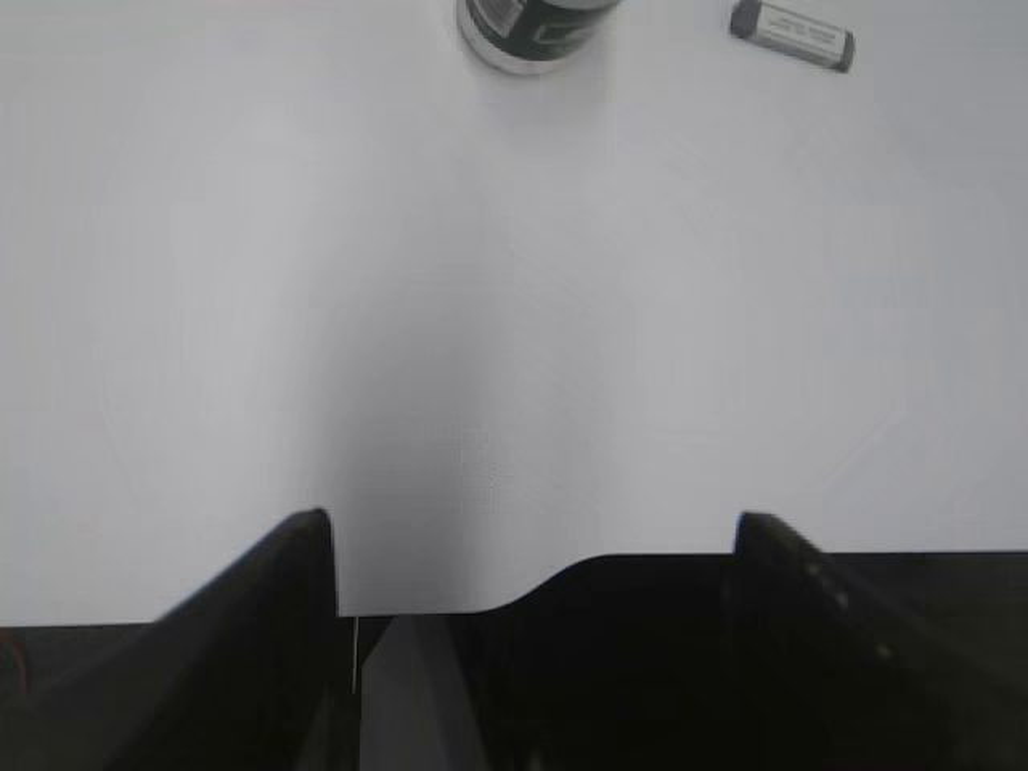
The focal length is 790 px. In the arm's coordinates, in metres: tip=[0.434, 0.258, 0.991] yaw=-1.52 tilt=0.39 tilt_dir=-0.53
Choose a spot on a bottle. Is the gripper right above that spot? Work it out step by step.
Bottle: at (522, 36)
Where the gripper would land: (409, 417)
Gap right in the image: about 0.039 m
Gap up in the image: about 0.147 m
Image right, in the arm's axes = (cos(yaw), sin(yaw)) = (cos(-1.52), sin(-1.52)) = (0.051, -0.999)
Image up, in the arm's axes = (-sin(yaw), cos(yaw)) = (0.999, 0.051)
Move = gap right * image right + gap up * image up = 0.039 * (0.051, -0.999) + 0.147 * (0.999, 0.051) = (0.149, -0.031) m
Target = tip + move = (0.434, 0.258) + (0.149, -0.031) = (0.583, 0.227) m
Length of the move = sqrt(0.149^2 + (-0.031)^2) = 0.152 m
Lined up (within 0.02 m)? 0.152 >= 0.02, so no
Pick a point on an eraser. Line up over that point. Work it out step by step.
Eraser: at (776, 28)
Where the gripper would land: (409, 417)
Gap right in the image: about 0.162 m
Gap up in the image: about 0.172 m
Image right, in the arm's axes = (cos(yaw), sin(yaw)) = (cos(-1.52), sin(-1.52)) = (0.051, -0.999)
Image up, in the arm's axes = (-sin(yaw), cos(yaw)) = (0.999, 0.051)
Move = gap right * image right + gap up * image up = 0.162 * (0.051, -0.999) + 0.172 * (0.999, 0.051) = (0.180, -0.153) m
Target = tip + move = (0.434, 0.258) + (0.180, -0.153) = (0.614, 0.105) m
Length of the move = sqrt(0.180^2 + (-0.153)^2) = 0.236 m
Lined up before the move (within 0.02 m)? 0.236 >= 0.02, so no
